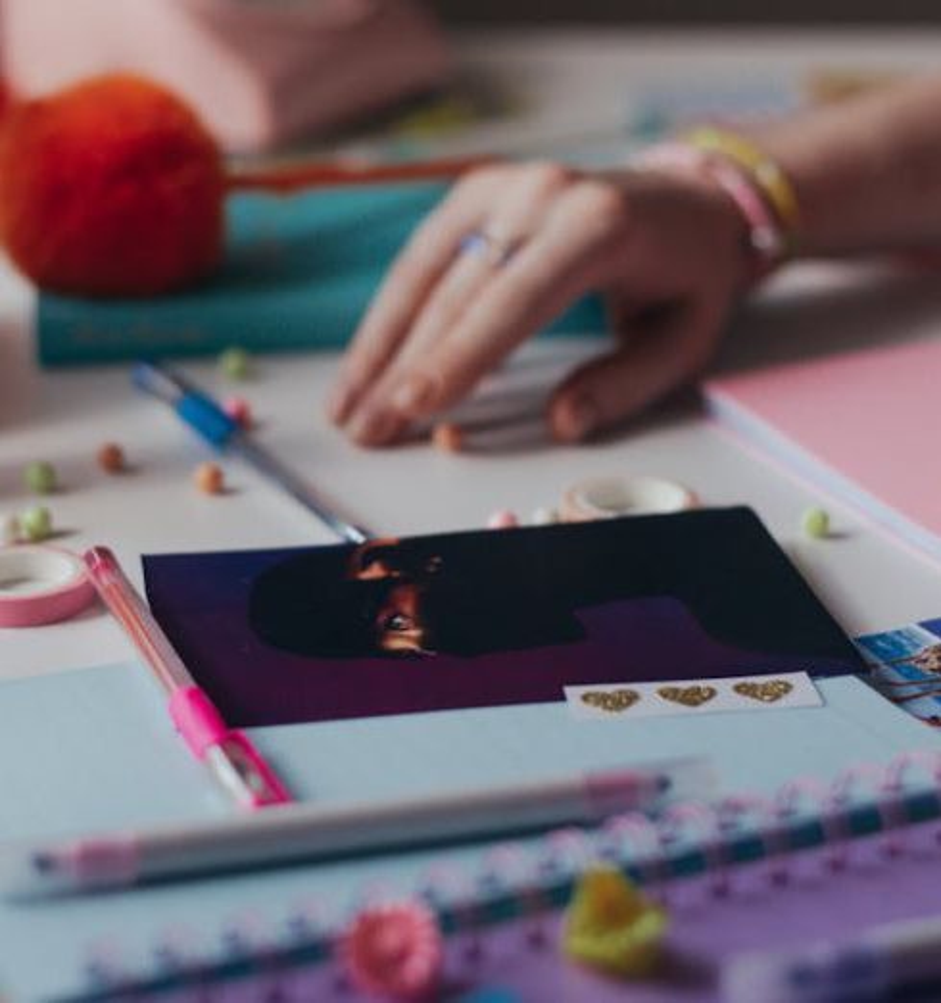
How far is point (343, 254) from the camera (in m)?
0.89
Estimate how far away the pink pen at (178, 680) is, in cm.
61.9
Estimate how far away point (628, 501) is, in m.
0.77
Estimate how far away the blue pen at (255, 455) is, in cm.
80.0
